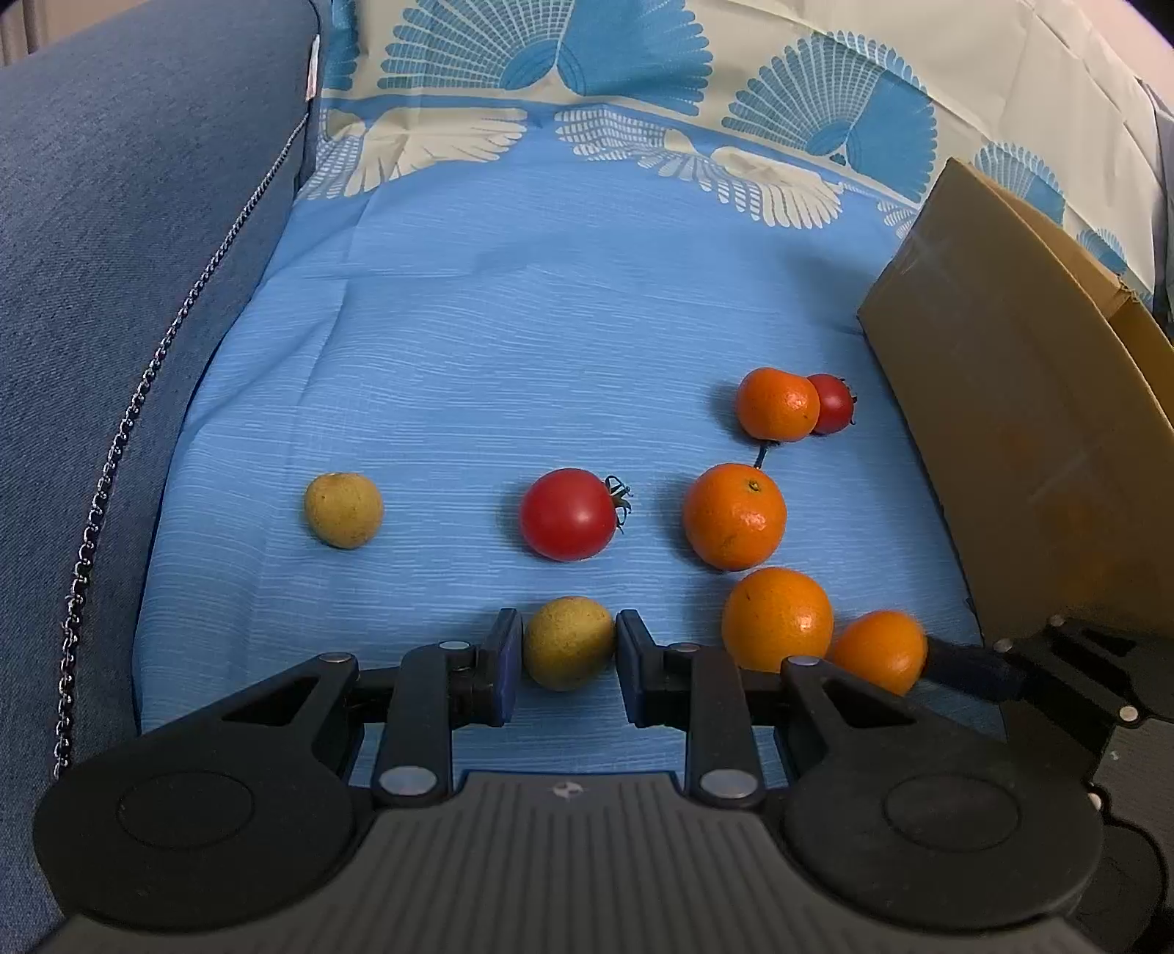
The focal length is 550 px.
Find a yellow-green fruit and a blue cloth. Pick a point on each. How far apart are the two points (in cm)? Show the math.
Yellow-green fruit: pixel (569, 642), depth ≈ 13.8 cm
Blue cloth: pixel (476, 329), depth ≈ 23.8 cm
Difference in the image plane ≈ 12.0 cm
Depth difference = 23.8 - 13.8 = 10.0 cm
Straight-line distance = sqrt(difference in the image plane^2 + depth difference^2) = sqrt(12.0^2 + 10.0^2) = 15.6 cm
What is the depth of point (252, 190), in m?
0.23
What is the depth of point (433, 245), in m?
0.27
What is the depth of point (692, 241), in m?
0.32
